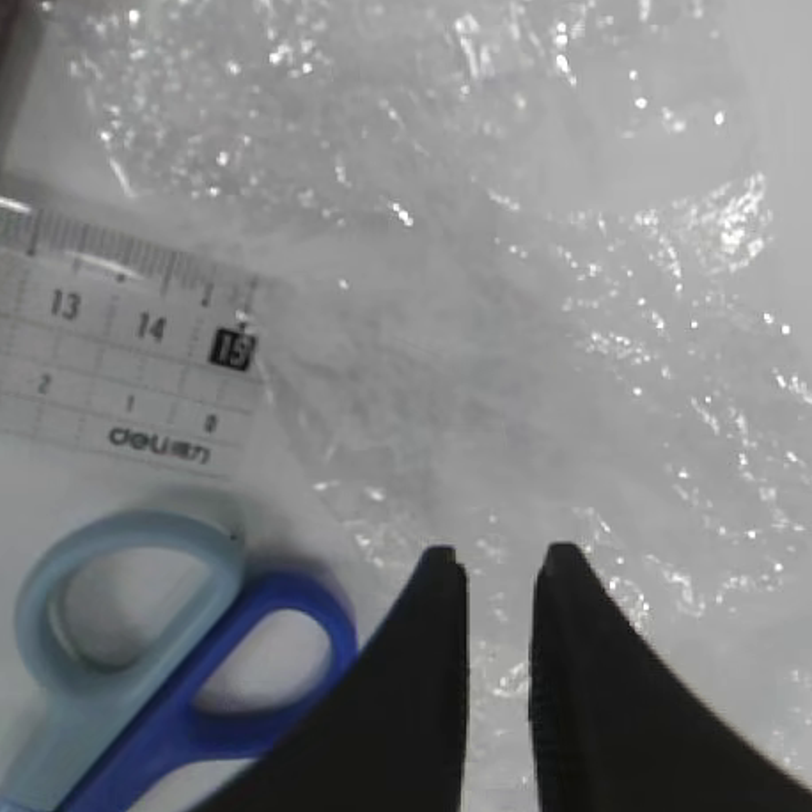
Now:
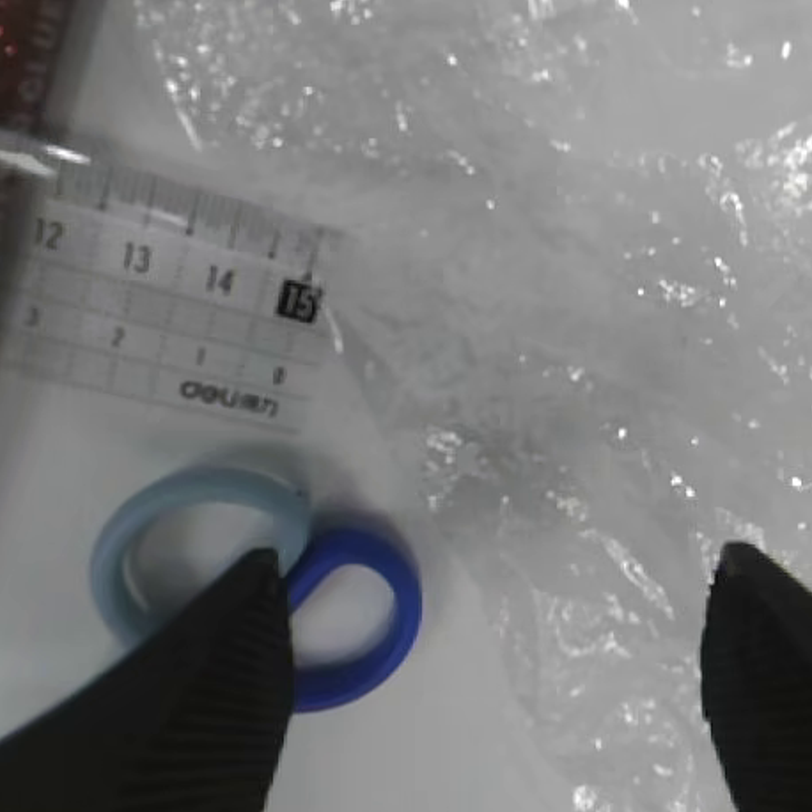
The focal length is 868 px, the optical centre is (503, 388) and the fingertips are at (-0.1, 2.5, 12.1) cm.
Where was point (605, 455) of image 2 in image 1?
[536, 505]
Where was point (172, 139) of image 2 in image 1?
[105, 186]
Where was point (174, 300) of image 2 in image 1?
[104, 347]
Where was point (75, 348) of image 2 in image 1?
[0, 394]
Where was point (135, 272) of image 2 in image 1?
[64, 318]
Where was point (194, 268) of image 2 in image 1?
[124, 315]
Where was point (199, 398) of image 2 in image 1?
[128, 444]
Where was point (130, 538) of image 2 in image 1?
[57, 582]
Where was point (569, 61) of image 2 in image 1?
[509, 118]
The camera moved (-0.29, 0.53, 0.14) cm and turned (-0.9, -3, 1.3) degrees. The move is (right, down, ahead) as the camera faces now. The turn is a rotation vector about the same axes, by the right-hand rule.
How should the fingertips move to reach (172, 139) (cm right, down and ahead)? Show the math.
In image 1: (105, 186)
Lens distortion: small
Corrected for the turn = (105, 186) rotated by (0.9, 3, -1.3) degrees = (153, 185)
Disparity in y = 185 - 139 = 46 px
Pixels from centre = 185 - 388 = -203 px
Depth = (focal length · move down - pixels from centre · move ahead) / disparity = (868 · 0.53 - (-203) · 0.14) / 46 = (460.04 - (-28.42)) / 46 = 488.46 / 46 = 10.6 cm
Right of the camera = (x - centre x) · depth / focal length = (172 - 503) · 10.6 / 868 = -4.0 cm
Down from the camera = (y - centre y) · depth / focal length = (139 - 388) · 10.6 / 868 = -3.0 cm
From the fingertips = (right, down, depth) - fingertips = (-4.0, -3.0, 10.6) - (-0.1, 2.5, 12.1) = (-3.9, -5.5, -1.5) cm
If I closed now, would that point be between the fingertips? no
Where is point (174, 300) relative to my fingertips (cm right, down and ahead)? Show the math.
In image 1: (104, 347)
Lens distortion: small
Corrected for the turn = (104, 347) rotated by (0.9, 3, -1.3) degrees = (157, 343)
Disparity in y = 343 - 300 = 43 px
Pixels from centre = 343 - 388 = -45 px
Depth = (focal length · move down - pixels from centre · move ahead) / disparity = (868 · 0.53 - (-45) · 0.14) / 43 = (460.04 - (-6.3)) / 43 = 466.34 / 43 = 10.8 cm
Right of the camera = (x - centre x) · depth / focal length = (174 - 503) · 10.8 / 868 = -4.1 cm
Down from the camera = (y - centre y) · depth / focal length = (300 - 388) · 10.8 / 868 = -1.1 cm
From the fingertips = (right, down, depth) - fingertips = (-4.1, -1.1, 10.8) - (-0.1, 2.5, 12.1) = (-4.0, -3.6, -1.3) cm
If I closed now, would that point be between the fingertips? no
